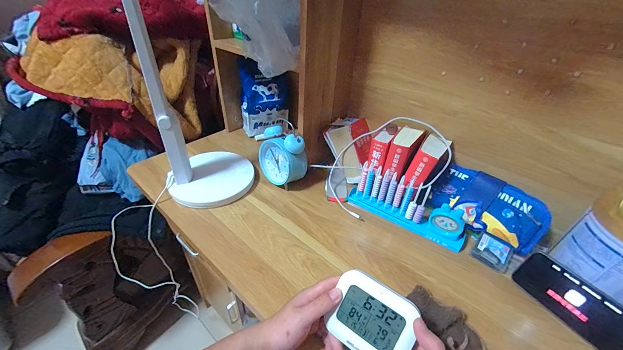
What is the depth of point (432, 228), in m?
0.53
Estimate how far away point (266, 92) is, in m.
0.75
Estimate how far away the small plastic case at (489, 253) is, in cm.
49.4
